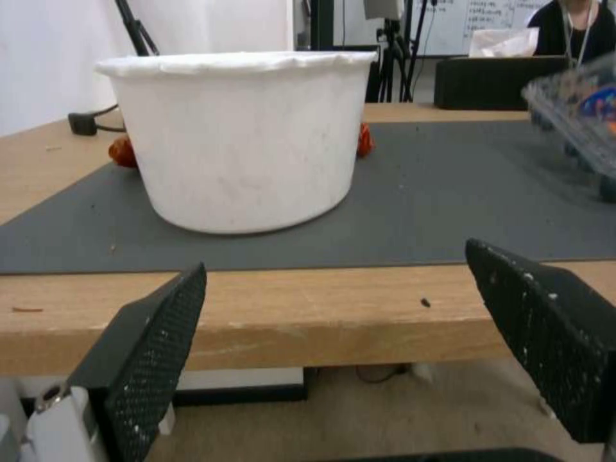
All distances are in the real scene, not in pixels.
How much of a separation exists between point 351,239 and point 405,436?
0.903 meters

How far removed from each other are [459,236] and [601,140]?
0.180 meters

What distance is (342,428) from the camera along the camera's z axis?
3.202 feet

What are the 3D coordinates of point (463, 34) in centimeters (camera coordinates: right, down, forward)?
(118.9, -114.1, 235.6)

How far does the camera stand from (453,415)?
1006mm

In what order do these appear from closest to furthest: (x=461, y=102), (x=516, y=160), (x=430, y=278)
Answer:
(x=430, y=278)
(x=516, y=160)
(x=461, y=102)

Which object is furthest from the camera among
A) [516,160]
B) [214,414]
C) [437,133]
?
[214,414]

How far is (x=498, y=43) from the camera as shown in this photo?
65.3 centimetres

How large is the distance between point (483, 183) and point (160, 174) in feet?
0.955

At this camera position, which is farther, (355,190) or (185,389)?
(185,389)

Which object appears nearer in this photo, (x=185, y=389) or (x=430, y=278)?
(x=430, y=278)

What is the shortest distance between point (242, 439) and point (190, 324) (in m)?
0.978

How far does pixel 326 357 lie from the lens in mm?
172

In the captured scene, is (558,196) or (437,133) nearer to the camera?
(558,196)

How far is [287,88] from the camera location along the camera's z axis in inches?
7.35

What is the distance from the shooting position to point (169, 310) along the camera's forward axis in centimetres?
9.1

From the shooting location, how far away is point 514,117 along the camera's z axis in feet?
1.896

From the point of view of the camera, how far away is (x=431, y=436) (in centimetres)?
95.0

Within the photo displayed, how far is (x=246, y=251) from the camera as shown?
21.6cm

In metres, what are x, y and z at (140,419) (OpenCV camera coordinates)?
(-0.041, 0.034, 0.076)

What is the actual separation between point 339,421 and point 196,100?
97.3 cm

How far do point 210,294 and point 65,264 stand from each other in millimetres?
112

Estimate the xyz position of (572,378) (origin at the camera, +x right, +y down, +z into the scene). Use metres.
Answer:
(0.061, 0.025, 0.071)
